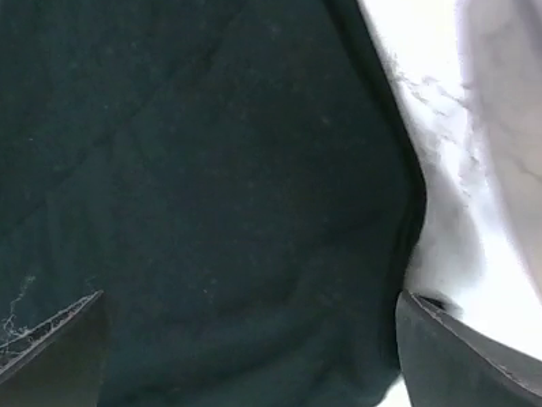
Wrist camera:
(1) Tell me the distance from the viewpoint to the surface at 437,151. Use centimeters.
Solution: 17.6 cm
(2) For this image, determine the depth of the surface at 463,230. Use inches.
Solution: 7.0 in
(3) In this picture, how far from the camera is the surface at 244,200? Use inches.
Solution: 8.4 in
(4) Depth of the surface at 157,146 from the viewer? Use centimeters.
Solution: 22.7 cm
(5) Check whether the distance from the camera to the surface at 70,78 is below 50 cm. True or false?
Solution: True
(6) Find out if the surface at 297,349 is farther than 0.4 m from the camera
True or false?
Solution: False
